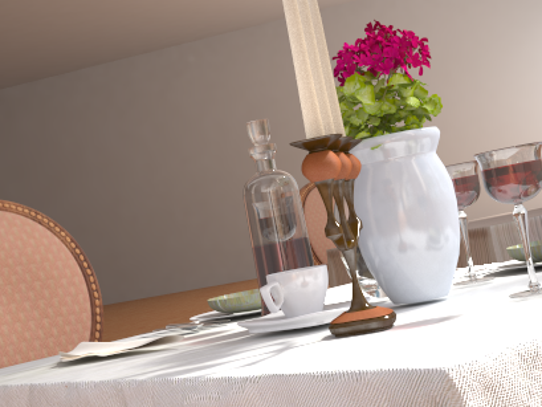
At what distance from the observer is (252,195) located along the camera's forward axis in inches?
50.5

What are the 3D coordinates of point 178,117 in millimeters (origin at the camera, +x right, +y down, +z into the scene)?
(-1536, -1422, 19403)

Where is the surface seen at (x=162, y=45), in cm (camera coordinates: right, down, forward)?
(-177, -256, 1911)

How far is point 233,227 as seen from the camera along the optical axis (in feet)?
63.1

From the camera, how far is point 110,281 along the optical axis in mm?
19723

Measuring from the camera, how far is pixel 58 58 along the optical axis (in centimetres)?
1833

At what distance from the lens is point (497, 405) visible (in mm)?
783

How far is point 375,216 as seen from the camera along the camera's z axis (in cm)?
121

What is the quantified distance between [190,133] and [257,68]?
153 cm

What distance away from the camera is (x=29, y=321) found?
1.96 metres

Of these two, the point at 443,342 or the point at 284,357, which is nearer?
the point at 443,342

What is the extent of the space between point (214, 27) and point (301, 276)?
17.5m

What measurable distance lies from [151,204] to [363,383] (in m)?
18.8

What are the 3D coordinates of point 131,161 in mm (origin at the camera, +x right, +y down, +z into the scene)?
(-2332, -713, 19599)

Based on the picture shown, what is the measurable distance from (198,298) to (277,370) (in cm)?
1518

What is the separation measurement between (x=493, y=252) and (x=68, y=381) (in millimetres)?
2262

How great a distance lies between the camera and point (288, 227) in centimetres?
128

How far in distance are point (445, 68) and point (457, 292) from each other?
1743 cm

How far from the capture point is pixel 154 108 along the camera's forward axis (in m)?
19.5
